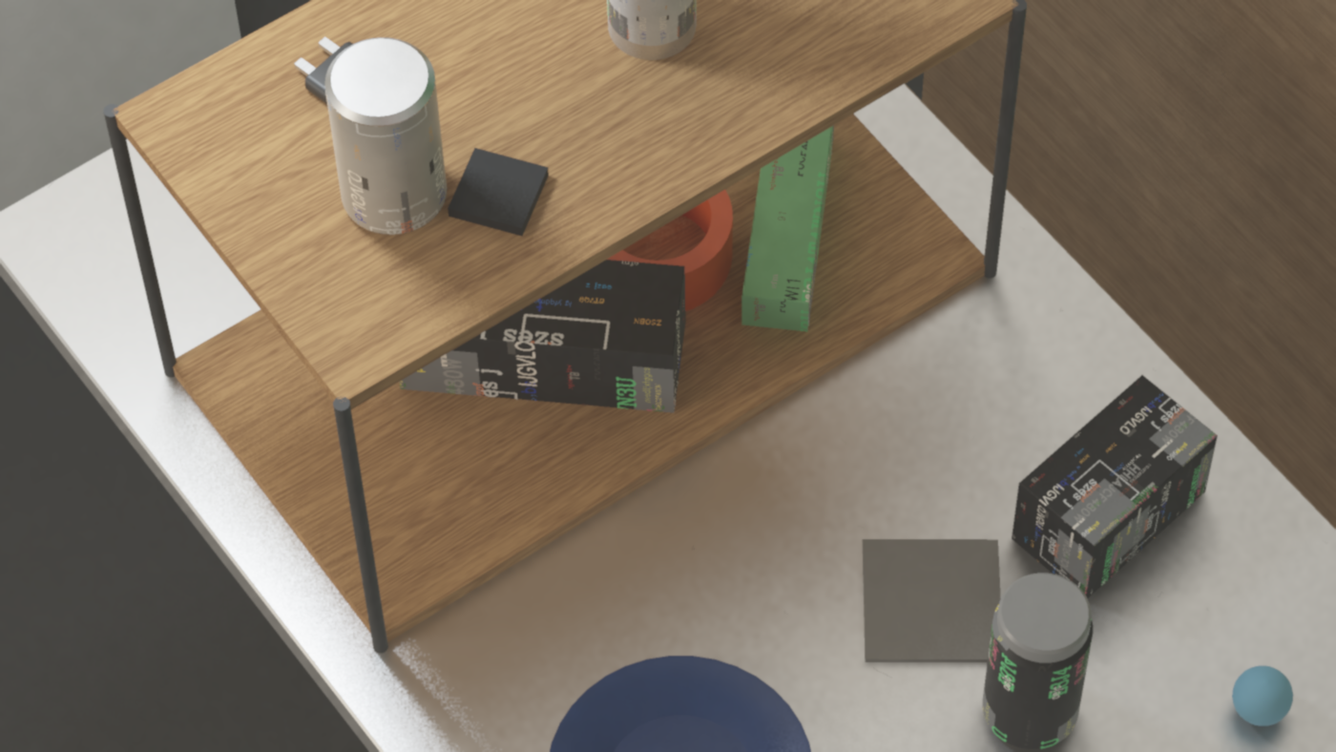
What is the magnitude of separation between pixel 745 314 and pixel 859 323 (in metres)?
0.082

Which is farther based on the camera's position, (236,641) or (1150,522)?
(236,641)

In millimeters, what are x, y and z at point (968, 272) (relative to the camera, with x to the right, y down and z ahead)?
(214, -74, 2646)

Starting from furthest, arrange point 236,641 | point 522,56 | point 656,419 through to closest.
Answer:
point 236,641, point 656,419, point 522,56

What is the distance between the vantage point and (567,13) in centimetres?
240.1

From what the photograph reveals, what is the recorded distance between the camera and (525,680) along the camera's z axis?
8.163 feet

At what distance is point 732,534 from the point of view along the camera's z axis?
254.7 cm

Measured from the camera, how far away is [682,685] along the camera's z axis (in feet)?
8.109

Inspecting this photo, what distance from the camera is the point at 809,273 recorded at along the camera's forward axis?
2602 mm

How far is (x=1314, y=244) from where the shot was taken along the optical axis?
300.2 centimetres

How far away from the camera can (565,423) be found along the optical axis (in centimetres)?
258.2

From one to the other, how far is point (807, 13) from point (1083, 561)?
16.19 inches

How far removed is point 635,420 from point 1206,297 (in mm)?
802

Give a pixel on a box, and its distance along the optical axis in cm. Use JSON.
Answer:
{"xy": [579, 344], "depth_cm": 252.9}

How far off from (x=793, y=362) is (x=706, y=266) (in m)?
0.091

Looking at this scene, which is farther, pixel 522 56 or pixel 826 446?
pixel 826 446

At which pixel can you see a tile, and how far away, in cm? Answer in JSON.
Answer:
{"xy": [498, 192], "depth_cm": 231.5}

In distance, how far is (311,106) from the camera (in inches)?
93.04

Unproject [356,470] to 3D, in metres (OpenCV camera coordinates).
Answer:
(-0.193, 0.058, 2.301)
